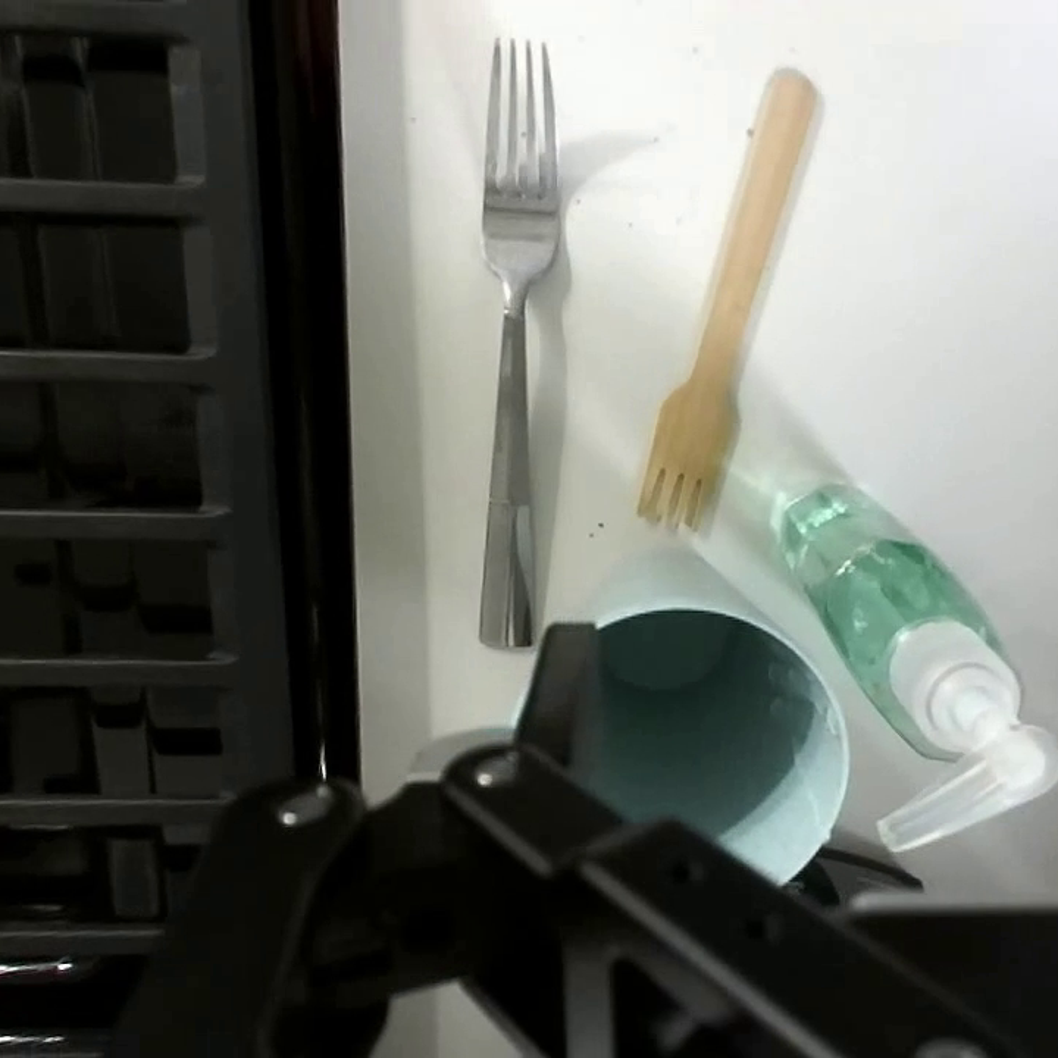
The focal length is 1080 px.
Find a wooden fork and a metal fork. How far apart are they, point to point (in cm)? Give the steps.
Wooden fork: at (732, 310), depth ≈ 37.8 cm
Metal fork: at (515, 338), depth ≈ 36.9 cm
Gap in the image plane ≈ 7.6 cm
Depth gap = 37.8 - 36.9 = 0.9 cm
Total distance = √(gap in the image plane² + depth gap²) = √(7.6² + 0.9²) = 7.7 cm
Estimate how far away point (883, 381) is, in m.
0.388
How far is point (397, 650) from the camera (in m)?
0.403
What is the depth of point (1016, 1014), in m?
0.083
